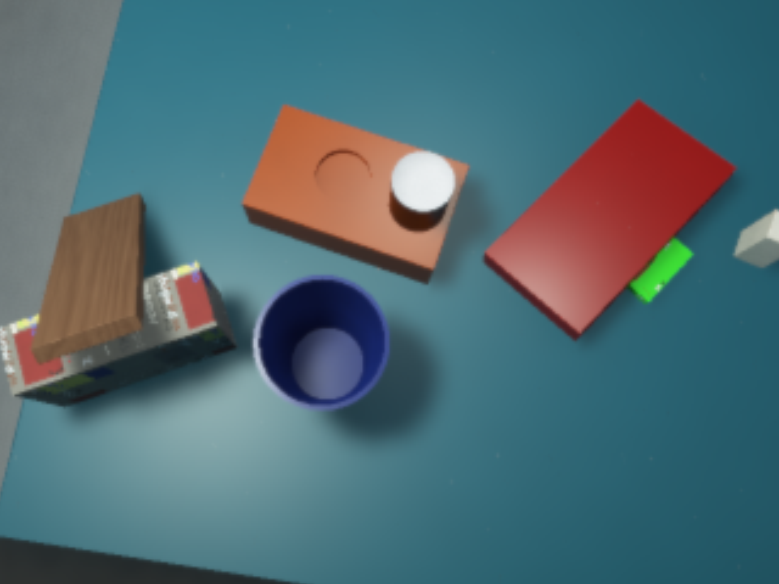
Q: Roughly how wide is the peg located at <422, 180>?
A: Approximately 42 mm.
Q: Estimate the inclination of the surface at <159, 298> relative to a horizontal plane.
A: Approximately 0 degrees.
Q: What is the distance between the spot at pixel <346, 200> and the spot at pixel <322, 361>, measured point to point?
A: Approximately 120 mm.
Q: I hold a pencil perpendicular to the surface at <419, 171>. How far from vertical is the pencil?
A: Approximately 0 degrees.
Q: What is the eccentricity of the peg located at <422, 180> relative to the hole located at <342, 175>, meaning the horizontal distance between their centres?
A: Approximately 59 mm.
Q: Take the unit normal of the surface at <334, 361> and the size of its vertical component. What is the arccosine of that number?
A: Approximately 0 degrees.
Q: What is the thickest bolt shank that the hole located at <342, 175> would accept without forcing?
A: Approximately 41 mm.
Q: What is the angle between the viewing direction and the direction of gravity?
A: Approximately 13 degrees.
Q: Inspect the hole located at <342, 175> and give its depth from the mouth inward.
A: Approximately 7 mm.
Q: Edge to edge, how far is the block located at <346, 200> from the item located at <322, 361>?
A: Approximately 47 mm.
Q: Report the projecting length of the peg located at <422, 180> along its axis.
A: Approximately 50 mm.
